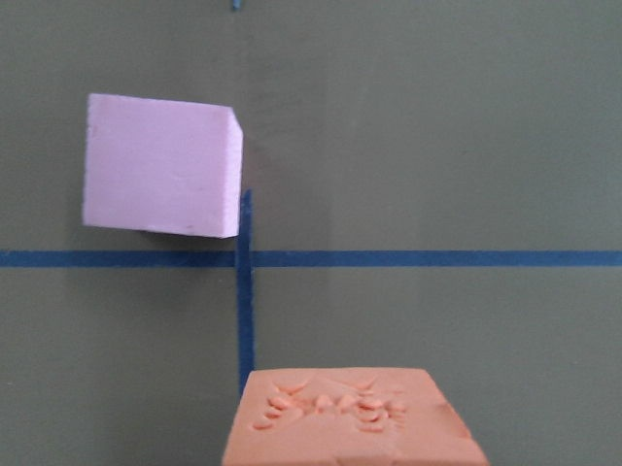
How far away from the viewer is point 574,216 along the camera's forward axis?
0.918 feet

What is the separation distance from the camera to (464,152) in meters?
0.27

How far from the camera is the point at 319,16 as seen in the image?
0.27 meters

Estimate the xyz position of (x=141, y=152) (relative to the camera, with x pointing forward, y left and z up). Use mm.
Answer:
(201, 76, 37)

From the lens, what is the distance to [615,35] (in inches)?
11.01

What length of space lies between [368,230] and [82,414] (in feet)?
0.65

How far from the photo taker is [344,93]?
268mm

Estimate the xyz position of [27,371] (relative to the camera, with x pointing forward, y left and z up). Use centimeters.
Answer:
(25.6, 16.1, -7.7)

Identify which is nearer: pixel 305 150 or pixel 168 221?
pixel 168 221

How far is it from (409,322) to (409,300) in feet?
0.04

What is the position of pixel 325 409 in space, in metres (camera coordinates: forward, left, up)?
(0.127, -0.004, -0.049)

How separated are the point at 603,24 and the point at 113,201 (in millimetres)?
303

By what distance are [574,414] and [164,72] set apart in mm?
324

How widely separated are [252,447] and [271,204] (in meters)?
0.17

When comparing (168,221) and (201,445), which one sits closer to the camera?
(168,221)

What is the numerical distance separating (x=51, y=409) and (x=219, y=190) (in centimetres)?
16.9

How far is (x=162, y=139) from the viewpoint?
20.2cm

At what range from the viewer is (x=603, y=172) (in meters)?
0.28

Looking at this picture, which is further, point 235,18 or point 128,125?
point 235,18

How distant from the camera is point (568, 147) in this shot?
0.28 metres

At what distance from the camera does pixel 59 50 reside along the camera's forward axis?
0.836 ft
